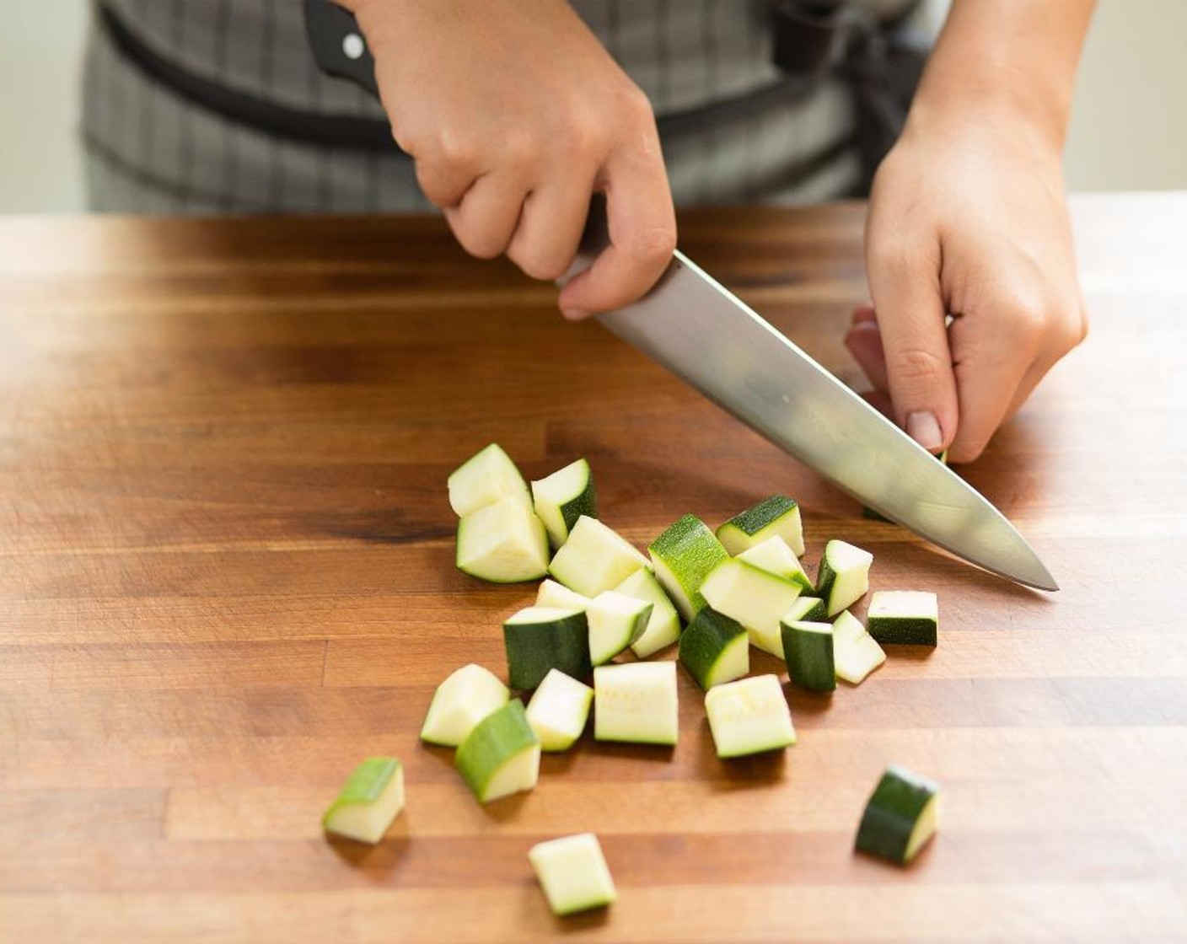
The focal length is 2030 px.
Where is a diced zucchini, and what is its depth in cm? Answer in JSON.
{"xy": [686, 562], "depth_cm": 47.7}
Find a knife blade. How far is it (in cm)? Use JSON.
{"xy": [818, 417], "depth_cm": 50.7}
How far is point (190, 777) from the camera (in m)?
0.442
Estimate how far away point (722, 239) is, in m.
0.626
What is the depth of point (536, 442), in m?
0.542
